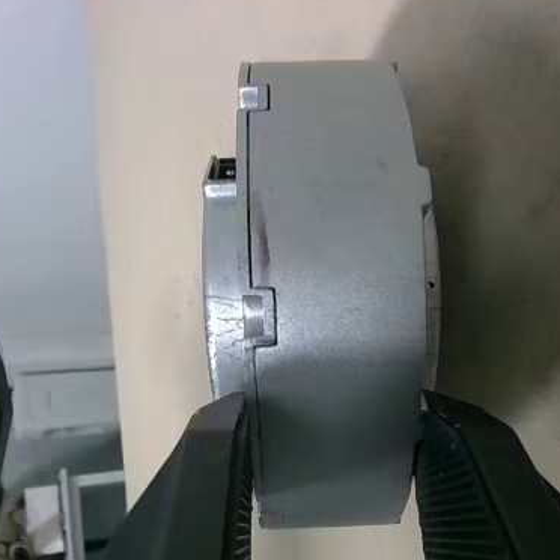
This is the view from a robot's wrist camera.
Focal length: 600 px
Q1. Which direction, right or left, gets the lid over to the motor housing?
A1. Left.

Q2. Is the lid too wide for the jaws at an opening of 8 cm?
A2. No.

